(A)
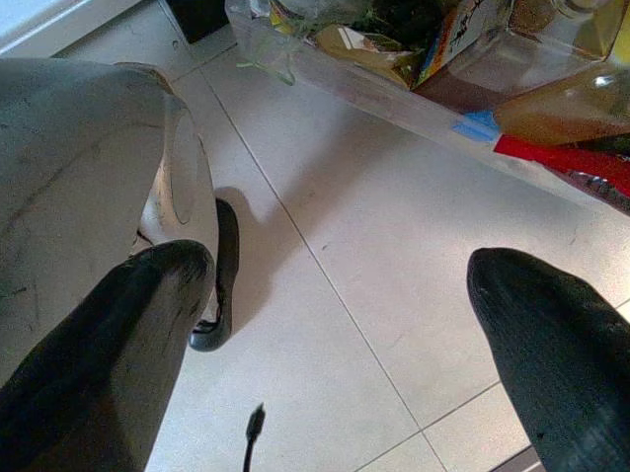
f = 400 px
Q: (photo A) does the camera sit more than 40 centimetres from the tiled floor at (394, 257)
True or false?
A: true
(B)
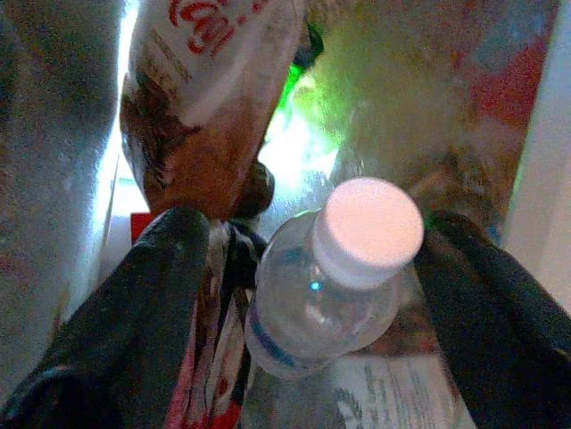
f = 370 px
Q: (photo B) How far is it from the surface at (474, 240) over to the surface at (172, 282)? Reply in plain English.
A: The 3D distance between the surface at (474, 240) and the surface at (172, 282) comes to 6.6 centimetres.
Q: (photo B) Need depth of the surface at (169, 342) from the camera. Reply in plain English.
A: The surface at (169, 342) is at a depth of 6.9 centimetres.
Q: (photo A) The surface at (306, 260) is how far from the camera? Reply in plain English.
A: The camera sees the surface at (306, 260) at a depth of 57.2 centimetres.
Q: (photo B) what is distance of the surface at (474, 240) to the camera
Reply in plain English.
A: The camera depth at the surface at (474, 240) is 8.1 centimetres.
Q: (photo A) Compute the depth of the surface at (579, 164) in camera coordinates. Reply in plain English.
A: The camera is separated from the surface at (579, 164) by 24.8 centimetres.
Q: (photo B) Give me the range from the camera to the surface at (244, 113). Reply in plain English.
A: From the look of it, the surface at (244, 113) is 29.7 centimetres from the camera.
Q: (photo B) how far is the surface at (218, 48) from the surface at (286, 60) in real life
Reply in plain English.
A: The direct distance between the surface at (286, 60) and the surface at (218, 48) works out to 5.3 centimetres.
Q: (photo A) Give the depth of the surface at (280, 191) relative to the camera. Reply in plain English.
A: The range from the camera to the surface at (280, 191) is 56.7 centimetres.
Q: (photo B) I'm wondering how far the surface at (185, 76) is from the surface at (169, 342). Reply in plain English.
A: distance from the surface at (169, 342) to the surface at (185, 76) is roughly 25.6 centimetres
